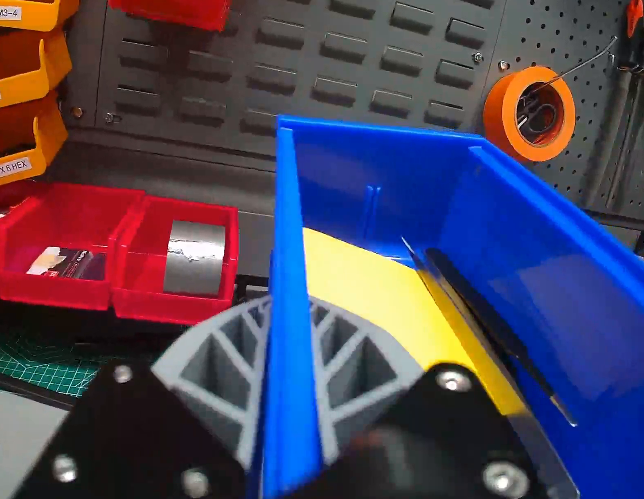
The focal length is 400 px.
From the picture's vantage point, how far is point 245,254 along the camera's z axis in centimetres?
48.3

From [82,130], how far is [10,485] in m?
0.354

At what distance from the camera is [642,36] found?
0.472 metres

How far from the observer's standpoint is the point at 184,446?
6.5cm

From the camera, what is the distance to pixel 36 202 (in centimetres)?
35.7

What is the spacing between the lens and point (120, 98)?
15.60 inches

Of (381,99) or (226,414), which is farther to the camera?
(381,99)

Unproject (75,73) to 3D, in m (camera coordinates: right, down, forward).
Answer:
(-0.269, -0.188, 0.378)

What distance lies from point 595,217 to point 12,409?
0.801 meters

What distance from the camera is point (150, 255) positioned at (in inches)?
17.54

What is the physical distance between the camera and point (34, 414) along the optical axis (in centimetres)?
32.3

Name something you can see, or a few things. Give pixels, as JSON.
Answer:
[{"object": "blue tool box", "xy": [616, 349]}]

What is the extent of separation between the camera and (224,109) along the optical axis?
426 millimetres

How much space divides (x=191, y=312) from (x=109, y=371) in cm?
28.5

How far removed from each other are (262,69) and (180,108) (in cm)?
10.3

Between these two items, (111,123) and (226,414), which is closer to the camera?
(226,414)

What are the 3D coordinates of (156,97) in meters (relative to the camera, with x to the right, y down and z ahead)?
(-0.182, -0.164, 0.404)
